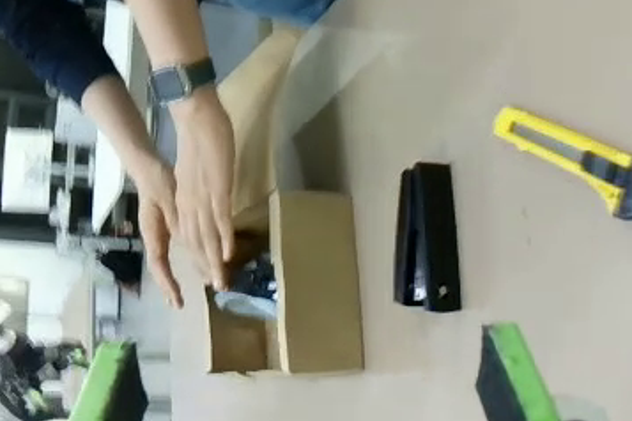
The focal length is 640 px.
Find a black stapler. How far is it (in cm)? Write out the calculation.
Position in the image: (427, 264)
Opposite edges: (428, 163), (428, 310)
Size in the image = 310 - 163 = 147 px
Actual size ≈ 11.7 cm
Distance from the camera = focal length × actual size / size in the image = 640 × 11.7 / 147 = 50.9 cm
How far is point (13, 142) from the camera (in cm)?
480.0
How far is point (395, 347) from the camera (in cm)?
56.4
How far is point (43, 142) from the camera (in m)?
4.88
